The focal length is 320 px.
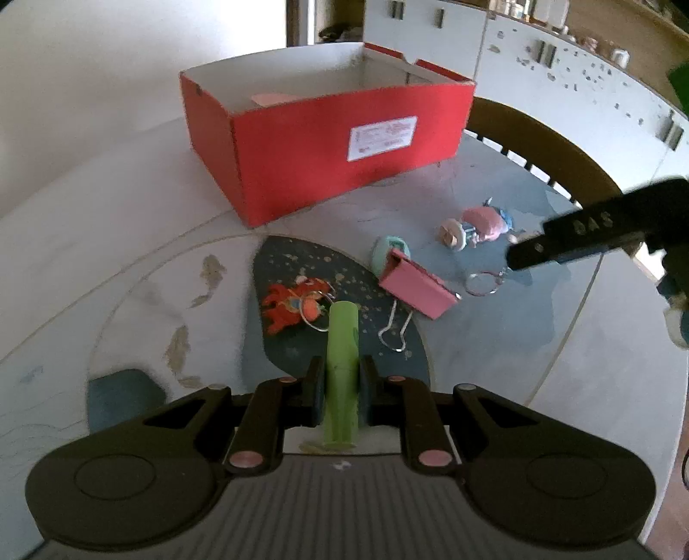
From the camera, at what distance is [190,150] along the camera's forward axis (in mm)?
365

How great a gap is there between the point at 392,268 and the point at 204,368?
14.4cm

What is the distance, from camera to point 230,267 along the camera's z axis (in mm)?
248

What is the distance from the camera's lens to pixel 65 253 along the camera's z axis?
0.250m

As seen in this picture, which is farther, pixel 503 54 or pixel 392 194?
pixel 503 54

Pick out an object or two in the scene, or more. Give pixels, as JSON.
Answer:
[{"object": "plain white wall", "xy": [107, 56]}]

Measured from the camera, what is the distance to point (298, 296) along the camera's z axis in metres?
0.219

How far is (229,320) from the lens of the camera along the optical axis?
0.218 metres

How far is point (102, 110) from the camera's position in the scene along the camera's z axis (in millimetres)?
718

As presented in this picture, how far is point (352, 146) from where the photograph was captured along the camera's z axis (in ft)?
0.877

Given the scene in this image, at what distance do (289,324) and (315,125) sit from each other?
0.151 m

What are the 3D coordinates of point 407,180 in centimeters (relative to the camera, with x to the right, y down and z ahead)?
(7.2, -11.5, 33.3)

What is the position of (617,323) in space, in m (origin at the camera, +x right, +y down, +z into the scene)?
(0.274, 0.037, 0.231)

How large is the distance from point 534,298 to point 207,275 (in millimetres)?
274

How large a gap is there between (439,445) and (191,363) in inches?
7.17

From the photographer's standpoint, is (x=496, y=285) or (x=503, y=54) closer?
(x=496, y=285)

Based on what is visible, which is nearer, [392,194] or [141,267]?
[141,267]

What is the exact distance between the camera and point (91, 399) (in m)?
0.169
